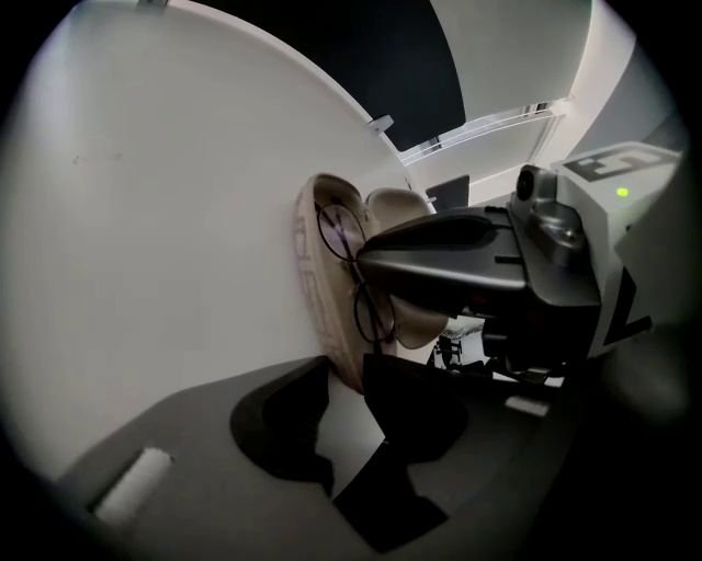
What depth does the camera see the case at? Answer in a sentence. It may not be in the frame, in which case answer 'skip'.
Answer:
The depth is 9.5 cm.
